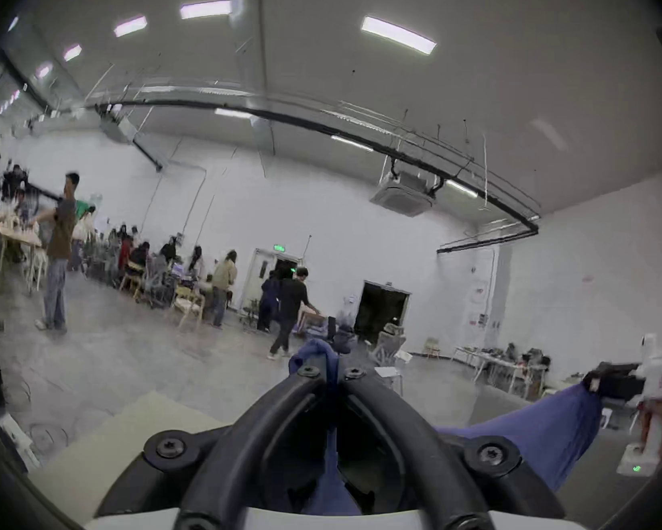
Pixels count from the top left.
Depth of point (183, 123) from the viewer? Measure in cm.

approximately 581.4 cm

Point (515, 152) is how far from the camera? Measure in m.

approximately 3.672 m

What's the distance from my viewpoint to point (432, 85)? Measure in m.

approximately 3.100 m

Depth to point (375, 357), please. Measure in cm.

approximately 383.9 cm

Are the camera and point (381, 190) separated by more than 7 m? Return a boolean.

false

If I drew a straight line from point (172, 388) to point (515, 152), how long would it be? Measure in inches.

approximately 285.0 in

